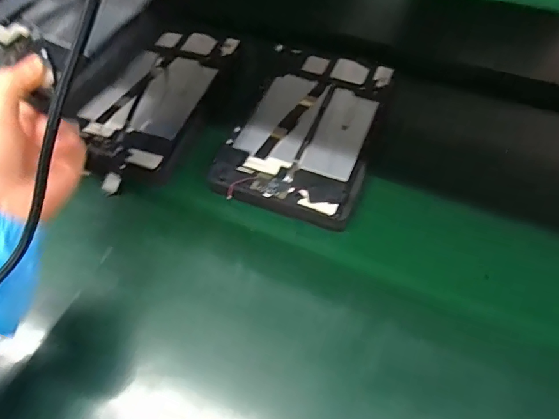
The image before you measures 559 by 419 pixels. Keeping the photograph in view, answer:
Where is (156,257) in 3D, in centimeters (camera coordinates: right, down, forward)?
(-12.5, 4.8, 42.8)

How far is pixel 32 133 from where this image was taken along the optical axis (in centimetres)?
29.9

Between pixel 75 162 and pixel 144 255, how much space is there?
0.128m

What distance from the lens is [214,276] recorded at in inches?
17.56

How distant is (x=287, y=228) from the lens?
474 mm

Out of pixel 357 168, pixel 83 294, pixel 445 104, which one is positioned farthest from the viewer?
pixel 445 104

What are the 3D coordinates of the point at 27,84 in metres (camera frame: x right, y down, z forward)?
(-0.176, -0.088, 0.295)

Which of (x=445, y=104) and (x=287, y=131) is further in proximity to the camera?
(x=445, y=104)

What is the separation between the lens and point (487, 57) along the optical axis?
0.963 m

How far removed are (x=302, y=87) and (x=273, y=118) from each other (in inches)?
2.44

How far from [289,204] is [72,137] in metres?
0.204

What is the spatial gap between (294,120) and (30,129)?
274 millimetres

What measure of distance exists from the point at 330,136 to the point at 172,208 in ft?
0.625

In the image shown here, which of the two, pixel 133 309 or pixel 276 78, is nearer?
pixel 133 309

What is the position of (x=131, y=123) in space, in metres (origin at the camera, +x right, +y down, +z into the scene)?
(-0.167, -0.097, 0.477)

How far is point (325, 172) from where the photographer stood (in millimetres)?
441

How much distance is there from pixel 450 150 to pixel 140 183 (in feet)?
2.321

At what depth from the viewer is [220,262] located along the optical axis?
1.478 feet

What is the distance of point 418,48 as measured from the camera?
3.319 feet

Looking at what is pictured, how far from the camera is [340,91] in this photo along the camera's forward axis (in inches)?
20.34

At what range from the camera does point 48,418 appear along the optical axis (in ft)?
1.129

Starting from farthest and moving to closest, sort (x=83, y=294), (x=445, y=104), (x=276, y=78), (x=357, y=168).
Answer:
(x=445, y=104) > (x=276, y=78) > (x=357, y=168) > (x=83, y=294)

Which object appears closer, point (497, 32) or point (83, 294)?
point (83, 294)
